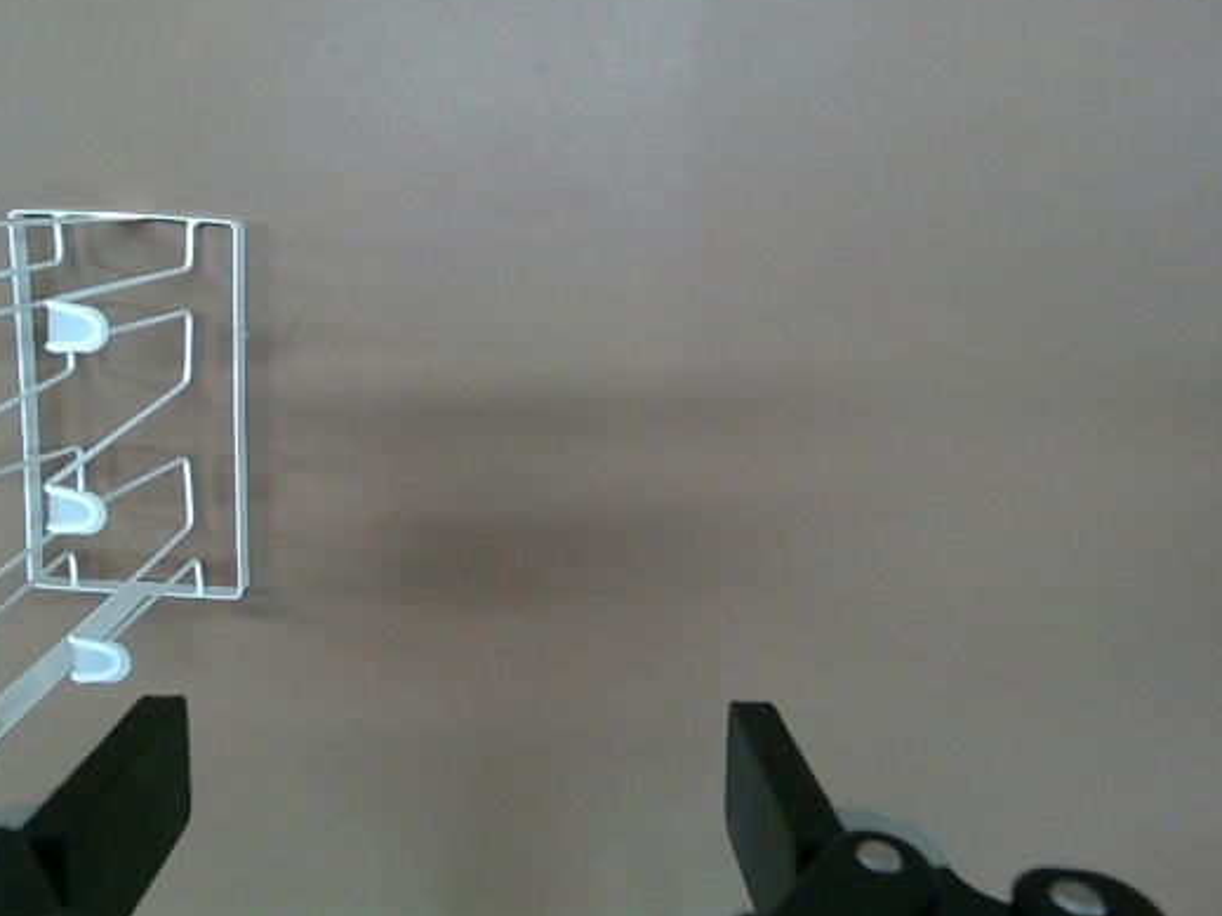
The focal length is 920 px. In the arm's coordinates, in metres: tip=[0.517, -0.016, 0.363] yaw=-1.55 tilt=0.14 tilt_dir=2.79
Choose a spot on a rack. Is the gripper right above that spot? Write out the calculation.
Rack: at (69, 505)
Spot straight below the gripper: (535, 337)
Offset right in the image: about -0.192 m
Offset up in the image: about -0.038 m
Image right, in the arm's axes = (cos(yaw), sin(yaw)) = (cos(-1.55), sin(-1.55)) = (0.021, -1.000)
Image up, in the arm's axes = (-sin(yaw), cos(yaw)) = (1.000, 0.021)
Move = offset right * image right + offset up * image up = -0.192 * (0.021, -1.000) + (-0.038) * (1.000, 0.021) = (-0.042, 0.191) m
New position = tip + move = (0.517, -0.016) + (-0.042, 0.191) = (0.475, 0.175) m
Length of the move = sqrt((-0.042)^2 + 0.191^2) = 0.196 m
Lined up (within 0.02 m)? 0.196 >= 0.02, so no
